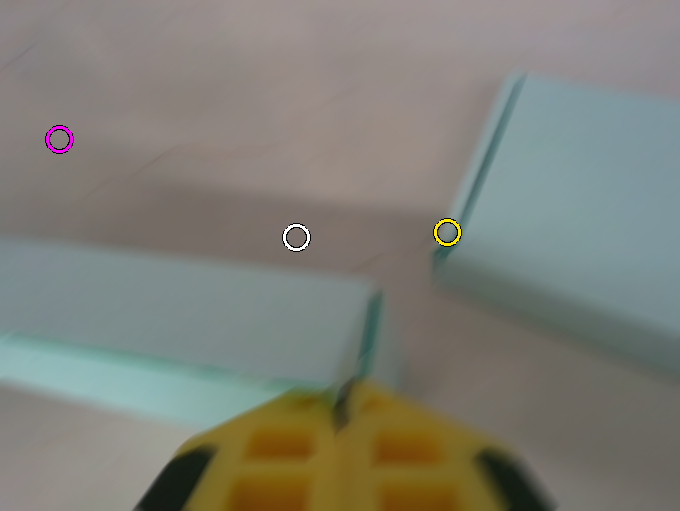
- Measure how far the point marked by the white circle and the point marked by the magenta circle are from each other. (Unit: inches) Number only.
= 8.4
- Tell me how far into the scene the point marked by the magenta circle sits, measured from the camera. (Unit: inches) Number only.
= 12.1
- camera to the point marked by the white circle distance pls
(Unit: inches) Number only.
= 9.2
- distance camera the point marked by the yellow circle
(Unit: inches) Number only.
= 6.8
